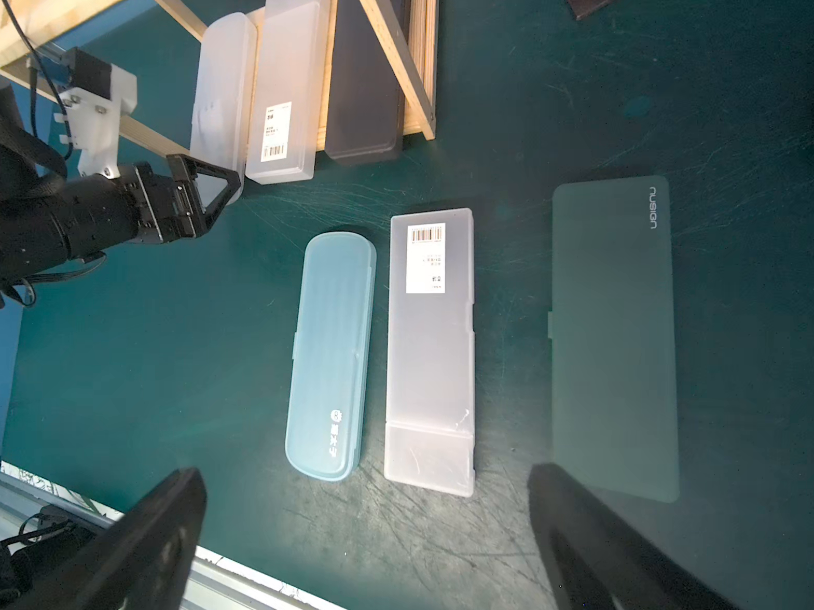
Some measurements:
Prompt: If the gripper stays perfectly still, does the dark green case at pixel (612,260) have to move to the right to line up with it?
1: Yes
2: No
Response: 2

Prompt: The dark green case at pixel (612,260) is the target. Which way does the frosted barcode case at pixel (432,340) have to move in the image to reach it, right or left?
1: right
2: left
Response: 1

